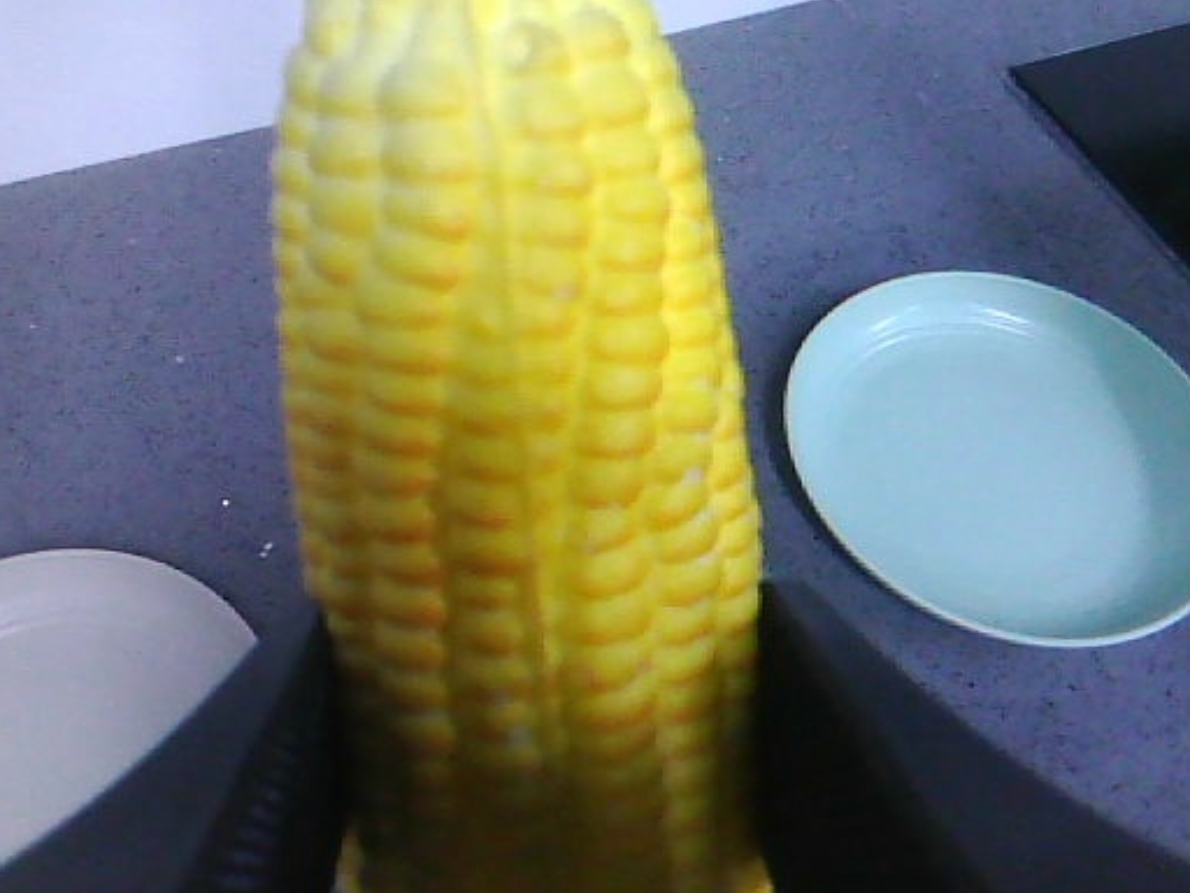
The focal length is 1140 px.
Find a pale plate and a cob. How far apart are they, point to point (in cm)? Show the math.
Pale plate: at (1005, 452), depth ≈ 49.7 cm
Cob: at (514, 391), depth ≈ 9.1 cm
Difference in the image plane ≈ 20.3 cm
Depth difference = 49.7 − 9.1 = 40.6 cm
Total distance = √(difference in the image plane² + depth difference²) = √(20.3² + 40.6²) = 45.4 cm
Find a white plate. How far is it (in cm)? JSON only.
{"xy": [3, 694], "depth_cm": 42.3}
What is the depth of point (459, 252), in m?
0.089
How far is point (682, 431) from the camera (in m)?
0.097
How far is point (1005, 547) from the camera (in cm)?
47.0
